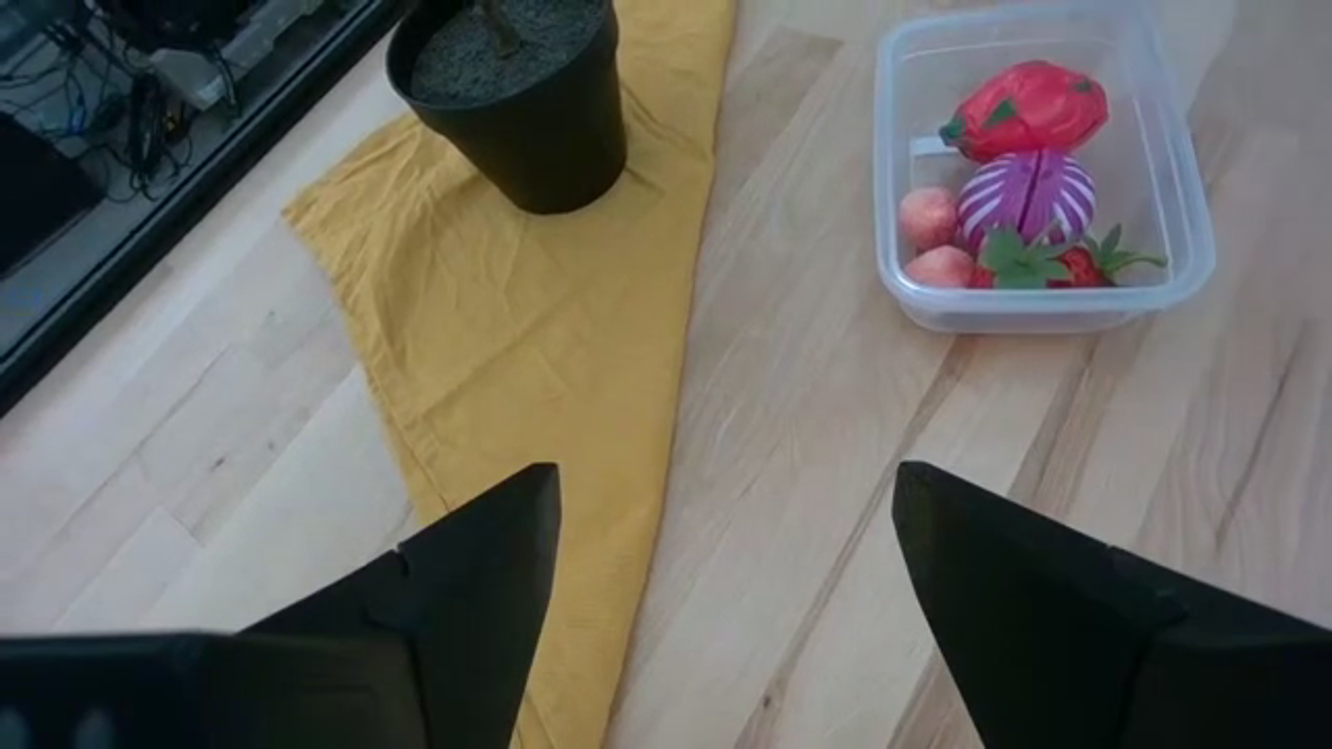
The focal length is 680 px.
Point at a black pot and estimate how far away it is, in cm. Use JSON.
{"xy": [538, 136], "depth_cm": 33.2}
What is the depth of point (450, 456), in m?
0.33
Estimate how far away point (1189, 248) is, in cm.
24.9
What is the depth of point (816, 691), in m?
0.26
